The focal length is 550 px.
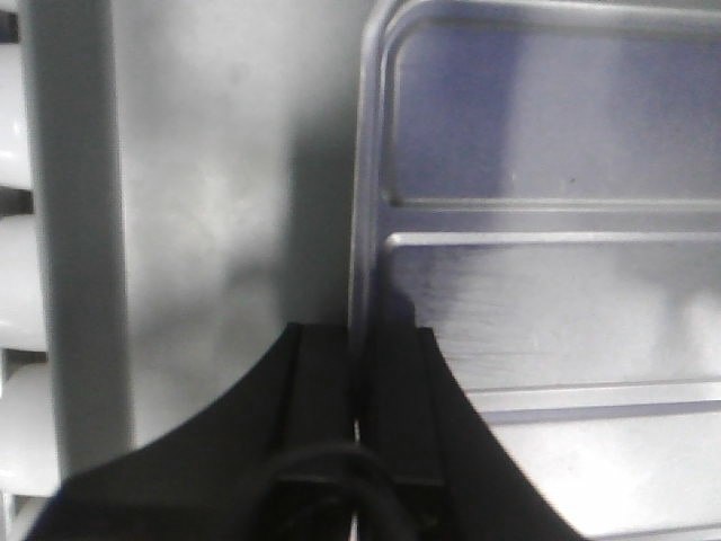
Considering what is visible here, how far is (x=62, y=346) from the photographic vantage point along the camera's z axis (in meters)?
0.112

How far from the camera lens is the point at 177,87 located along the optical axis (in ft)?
0.366

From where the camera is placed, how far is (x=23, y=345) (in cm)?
11.5

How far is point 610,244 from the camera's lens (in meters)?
0.130

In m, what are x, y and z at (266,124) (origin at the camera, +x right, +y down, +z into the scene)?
(-0.017, -0.025, 0.115)

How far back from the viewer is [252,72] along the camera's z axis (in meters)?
0.112

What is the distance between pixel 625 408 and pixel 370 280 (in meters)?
0.077

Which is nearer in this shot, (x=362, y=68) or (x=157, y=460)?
(x=157, y=460)

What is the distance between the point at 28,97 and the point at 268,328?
65 millimetres

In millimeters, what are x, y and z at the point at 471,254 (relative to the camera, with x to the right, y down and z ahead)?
(28, 2, 128)

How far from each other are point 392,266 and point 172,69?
62mm

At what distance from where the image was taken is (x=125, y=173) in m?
0.115

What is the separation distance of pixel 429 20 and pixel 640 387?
103 millimetres

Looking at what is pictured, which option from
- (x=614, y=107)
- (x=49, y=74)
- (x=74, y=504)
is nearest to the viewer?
(x=74, y=504)

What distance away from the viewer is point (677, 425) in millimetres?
145

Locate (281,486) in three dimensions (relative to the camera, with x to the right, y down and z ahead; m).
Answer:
(-0.008, 0.028, 0.065)

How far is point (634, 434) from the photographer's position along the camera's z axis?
0.145 metres

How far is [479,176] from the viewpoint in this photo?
121 millimetres

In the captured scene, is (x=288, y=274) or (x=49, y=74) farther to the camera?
(x=288, y=274)

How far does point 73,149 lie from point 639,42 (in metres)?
0.115

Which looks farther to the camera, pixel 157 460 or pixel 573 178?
pixel 573 178

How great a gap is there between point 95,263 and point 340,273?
5.1cm

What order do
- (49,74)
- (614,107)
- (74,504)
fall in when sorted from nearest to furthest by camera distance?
(74,504), (49,74), (614,107)
